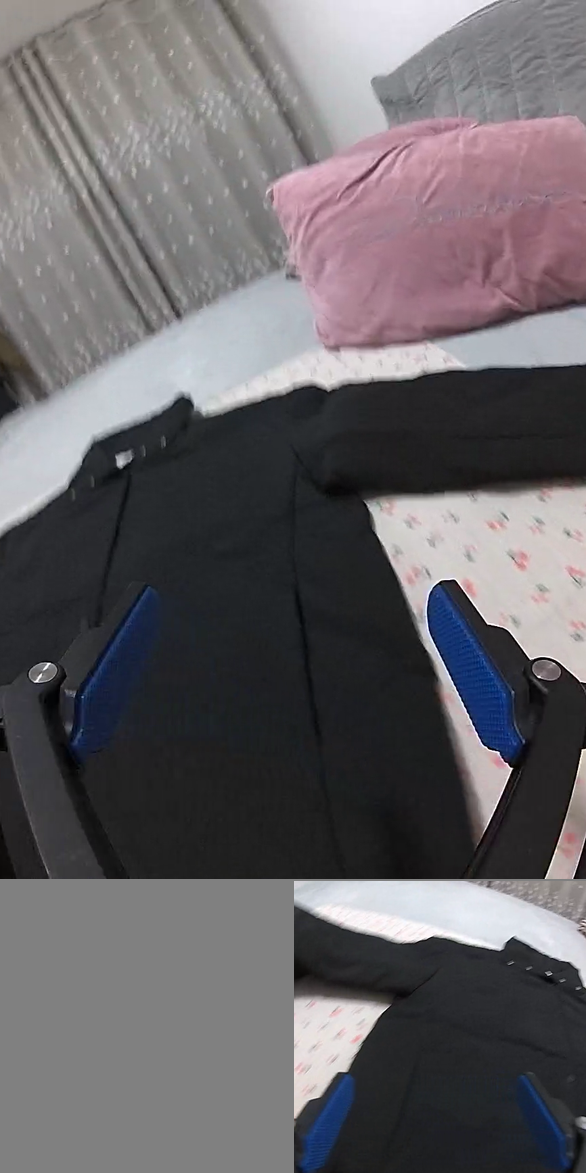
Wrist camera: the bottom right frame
[request] Estimate the camera's range to the long black coat @ x=481, y=1049. No need to be exact.
[reply] Its depth is about 333 mm.
[request] Judging from the image, how far is the long black coat @ x=481, y=1049 from the point at x=453, y=1014? No need to be exact.
[reply] About 69 mm, straight-line.
[request] Compute the norm of the vector from the point at x=332, y=998 to the point at x=530, y=991. No need to be exact.
[reply] About 377 mm apart.
[request] Tell me the distance between the camera and the point at x=496, y=910. No need to be exact.
[reply] The camera is 968 mm from the point at x=496, y=910.
